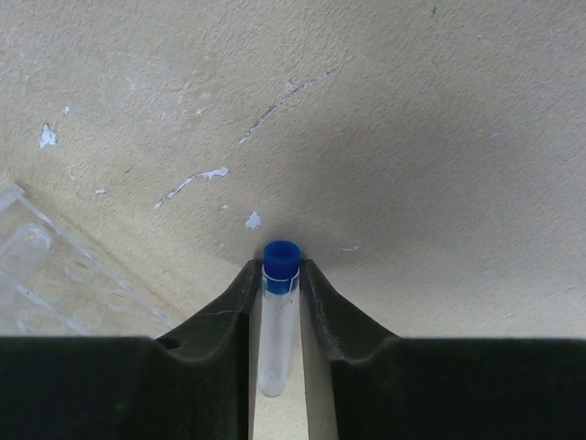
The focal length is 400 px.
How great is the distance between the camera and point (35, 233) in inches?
5.64

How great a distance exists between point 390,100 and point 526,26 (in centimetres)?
3.9

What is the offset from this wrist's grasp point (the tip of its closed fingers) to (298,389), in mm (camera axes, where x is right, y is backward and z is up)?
(8, -43, -65)

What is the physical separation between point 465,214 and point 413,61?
56 millimetres

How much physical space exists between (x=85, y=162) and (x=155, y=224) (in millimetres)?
30

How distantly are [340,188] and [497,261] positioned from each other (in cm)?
6.8

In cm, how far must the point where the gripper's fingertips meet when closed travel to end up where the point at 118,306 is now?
7.3

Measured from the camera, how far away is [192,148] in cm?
12.6

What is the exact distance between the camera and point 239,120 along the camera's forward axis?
0.121m

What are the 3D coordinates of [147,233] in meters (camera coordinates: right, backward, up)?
(-0.053, -0.144, -0.005)

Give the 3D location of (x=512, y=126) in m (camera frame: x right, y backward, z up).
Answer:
(0.066, -0.120, 0.028)

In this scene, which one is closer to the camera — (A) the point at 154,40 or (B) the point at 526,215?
(A) the point at 154,40

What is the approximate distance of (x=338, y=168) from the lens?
12.9 cm

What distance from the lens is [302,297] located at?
0.428 feet

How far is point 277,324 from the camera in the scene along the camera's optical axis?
0.521 feet

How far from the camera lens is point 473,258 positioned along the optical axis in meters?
0.148

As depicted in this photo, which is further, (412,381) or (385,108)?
(385,108)

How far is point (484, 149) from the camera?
0.409 ft

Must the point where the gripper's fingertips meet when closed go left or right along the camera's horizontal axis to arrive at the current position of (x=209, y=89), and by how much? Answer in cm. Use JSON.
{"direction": "left", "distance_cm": 2.0}

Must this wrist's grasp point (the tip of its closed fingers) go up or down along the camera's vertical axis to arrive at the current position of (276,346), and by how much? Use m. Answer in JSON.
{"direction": "down", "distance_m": 0.036}

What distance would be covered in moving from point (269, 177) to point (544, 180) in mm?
89

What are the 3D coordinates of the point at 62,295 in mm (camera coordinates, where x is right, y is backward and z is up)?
(-95, -160, -31)

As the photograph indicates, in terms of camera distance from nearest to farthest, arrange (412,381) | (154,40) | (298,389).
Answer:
(412,381), (154,40), (298,389)

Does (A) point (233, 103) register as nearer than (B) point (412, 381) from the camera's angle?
No

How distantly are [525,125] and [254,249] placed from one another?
97mm

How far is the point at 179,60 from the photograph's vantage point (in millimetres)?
111

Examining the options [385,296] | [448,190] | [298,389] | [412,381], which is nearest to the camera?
[412,381]
